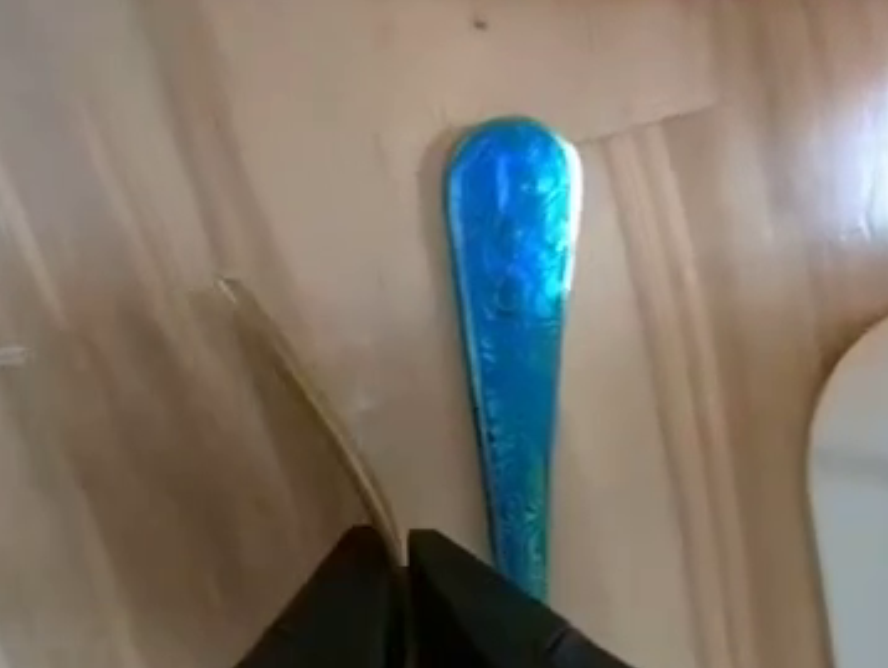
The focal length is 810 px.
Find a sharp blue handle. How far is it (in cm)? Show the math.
Location: (514, 175)
Opposite edges: (486, 498), (519, 117)
Span in pixels = sqrt((519 - 486)^2 + (498 - 117)^2) = 382 px
Actual span ≈ 5.5 cm
Depth = focal length * actual span / span in pixels = 810 * 5.5 / 382 = 11.7 cm
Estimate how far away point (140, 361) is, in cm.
10.9
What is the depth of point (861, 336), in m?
0.133
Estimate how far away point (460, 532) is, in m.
0.122
